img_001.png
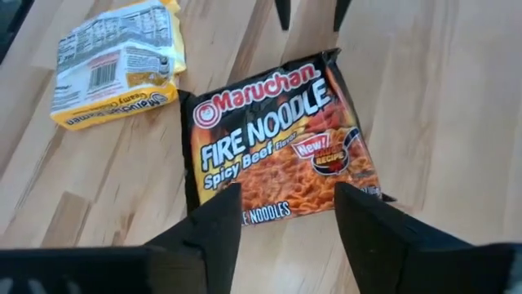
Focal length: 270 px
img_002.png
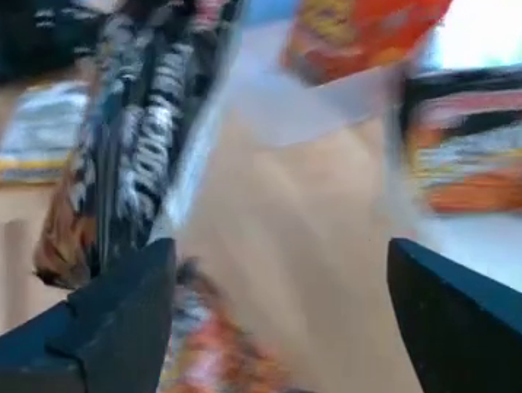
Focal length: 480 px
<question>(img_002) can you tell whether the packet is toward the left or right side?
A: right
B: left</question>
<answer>A</answer>
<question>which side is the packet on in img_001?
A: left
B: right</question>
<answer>A</answer>
